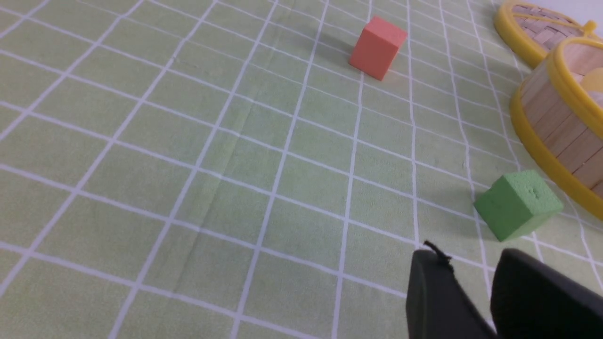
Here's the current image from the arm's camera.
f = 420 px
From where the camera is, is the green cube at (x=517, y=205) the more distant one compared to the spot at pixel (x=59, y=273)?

yes

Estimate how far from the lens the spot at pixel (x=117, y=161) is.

233 millimeters

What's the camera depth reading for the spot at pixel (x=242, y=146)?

272 millimeters

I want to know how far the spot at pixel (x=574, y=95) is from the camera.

350 millimeters

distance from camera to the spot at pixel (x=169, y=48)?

315 millimeters

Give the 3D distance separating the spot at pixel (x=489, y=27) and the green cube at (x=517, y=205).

381 millimeters

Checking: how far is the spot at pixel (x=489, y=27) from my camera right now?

573 millimeters

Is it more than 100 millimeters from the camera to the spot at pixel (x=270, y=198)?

yes

